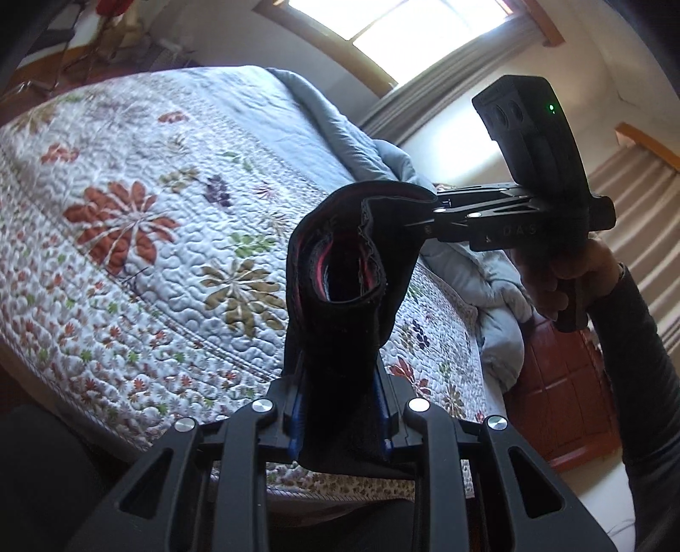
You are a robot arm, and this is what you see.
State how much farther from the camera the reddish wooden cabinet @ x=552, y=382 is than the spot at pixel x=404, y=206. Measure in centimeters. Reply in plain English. How much farther the reddish wooden cabinet @ x=552, y=382 is than the spot at pixel x=404, y=206 from the camera: 73.9 cm.
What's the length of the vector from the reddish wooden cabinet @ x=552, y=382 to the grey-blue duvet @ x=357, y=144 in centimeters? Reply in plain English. Taking depth into account, the reddish wooden cabinet @ x=552, y=382 and the grey-blue duvet @ x=357, y=144 are 152.3 cm apart.
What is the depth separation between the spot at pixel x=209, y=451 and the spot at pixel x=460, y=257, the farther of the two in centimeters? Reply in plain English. Along the optical axis, the spot at pixel x=460, y=257 is offset behind the spot at pixel x=209, y=451 by 95.1 cm.
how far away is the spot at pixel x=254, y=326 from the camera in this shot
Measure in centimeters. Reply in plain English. Along the camera's viewing axis, the spot at pixel x=254, y=326 is 35.6 cm out.
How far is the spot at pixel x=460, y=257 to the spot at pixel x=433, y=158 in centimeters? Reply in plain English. The real-world distance between the spot at pixel x=460, y=257 and the spot at pixel x=433, y=158 is approximately 136.2 cm.
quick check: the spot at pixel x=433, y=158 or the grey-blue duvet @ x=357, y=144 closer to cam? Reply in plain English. Between the grey-blue duvet @ x=357, y=144 and the spot at pixel x=433, y=158, the nearer to the camera turns out to be the grey-blue duvet @ x=357, y=144.
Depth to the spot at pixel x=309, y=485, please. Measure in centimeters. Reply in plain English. In camera coordinates, the spot at pixel x=309, y=485 has a depth of 27.9 cm.
